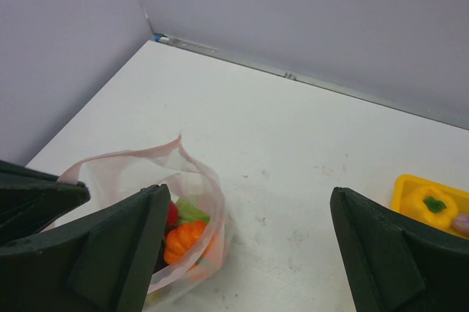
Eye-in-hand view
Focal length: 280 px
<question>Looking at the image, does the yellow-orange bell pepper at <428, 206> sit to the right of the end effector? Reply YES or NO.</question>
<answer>YES</answer>
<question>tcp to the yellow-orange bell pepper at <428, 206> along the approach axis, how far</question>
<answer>about 5.1 inches</answer>
